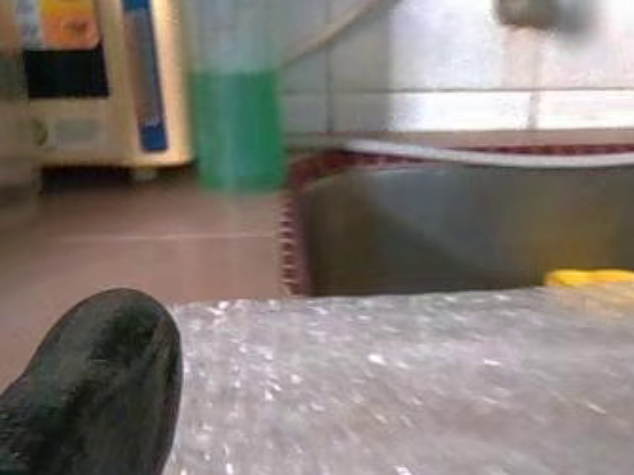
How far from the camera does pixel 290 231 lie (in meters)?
0.452

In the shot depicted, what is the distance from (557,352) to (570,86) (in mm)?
480

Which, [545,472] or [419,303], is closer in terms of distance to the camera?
[545,472]

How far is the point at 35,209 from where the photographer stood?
1.582 feet

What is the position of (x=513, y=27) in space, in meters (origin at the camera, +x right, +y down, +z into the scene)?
(0.174, -0.184, 0.672)

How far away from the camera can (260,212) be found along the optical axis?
0.483 metres

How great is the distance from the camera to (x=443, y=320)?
296 millimetres

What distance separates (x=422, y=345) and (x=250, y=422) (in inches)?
2.97

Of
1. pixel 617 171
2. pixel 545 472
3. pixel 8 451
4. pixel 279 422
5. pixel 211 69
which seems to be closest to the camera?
pixel 8 451

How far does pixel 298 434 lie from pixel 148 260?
205 millimetres

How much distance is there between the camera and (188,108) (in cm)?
50.9

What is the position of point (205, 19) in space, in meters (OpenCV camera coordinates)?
(-0.068, -0.133, 0.484)

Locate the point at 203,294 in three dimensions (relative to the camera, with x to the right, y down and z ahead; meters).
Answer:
(-0.054, 0.028, 0.370)

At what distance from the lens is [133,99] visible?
0.503 meters

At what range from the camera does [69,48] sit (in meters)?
0.490

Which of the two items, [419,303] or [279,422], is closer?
[279,422]

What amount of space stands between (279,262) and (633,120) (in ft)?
1.479

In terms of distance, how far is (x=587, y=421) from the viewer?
232 mm

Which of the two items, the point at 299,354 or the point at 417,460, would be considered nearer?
the point at 417,460

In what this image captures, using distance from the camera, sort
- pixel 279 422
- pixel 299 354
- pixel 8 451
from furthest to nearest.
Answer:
pixel 299 354 > pixel 279 422 > pixel 8 451

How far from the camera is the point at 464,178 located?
24.49 inches

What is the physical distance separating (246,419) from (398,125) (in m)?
0.491

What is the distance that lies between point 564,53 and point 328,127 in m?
0.223
